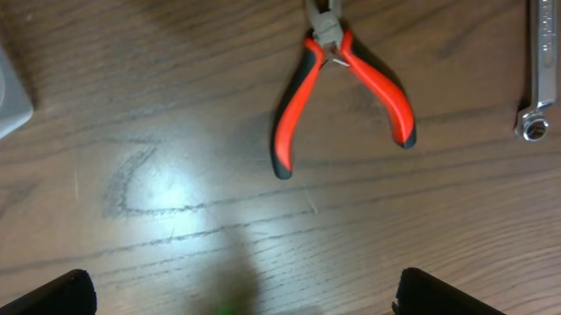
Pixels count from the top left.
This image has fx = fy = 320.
**Question:** Left/right offset of the silver wrench with respect to the end effector?
**Answer:** 18.2 cm right

**Question:** In the wrist camera image, does the gripper need to move up or down to point straight at the silver wrench?
**Answer:** up

**Question:** how far ahead of the gripper tips is the silver wrench along its axis
**Answer:** 12.4 cm

